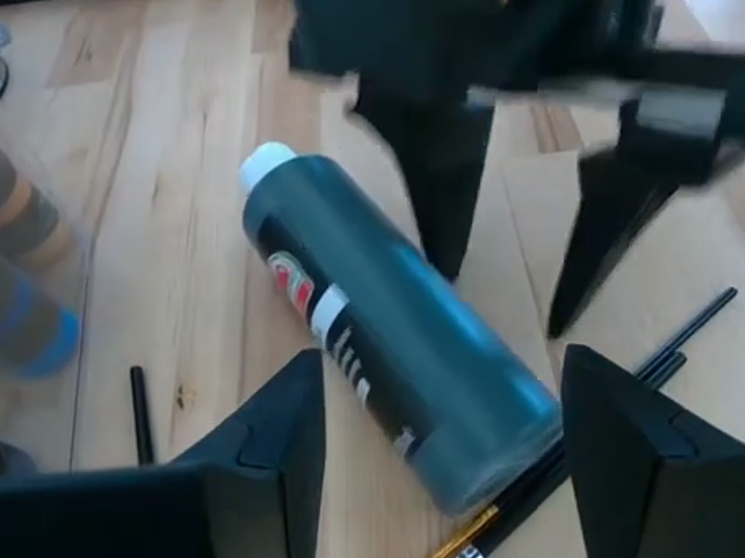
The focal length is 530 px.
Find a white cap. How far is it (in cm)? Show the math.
Position in the image: (273, 154)
Edge pixels: (241, 180), (286, 145)
Size in pixels = sqrt((286 - 241)^2 + (180 - 145)^2) = 57 px
Actual size ≈ 2.3 cm
Depth = focal length * actual size / size in pixels = 530 * 2.3 / 57 = 21.4 cm
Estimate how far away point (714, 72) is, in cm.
11.6
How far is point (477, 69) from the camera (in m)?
0.105
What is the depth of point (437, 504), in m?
0.179
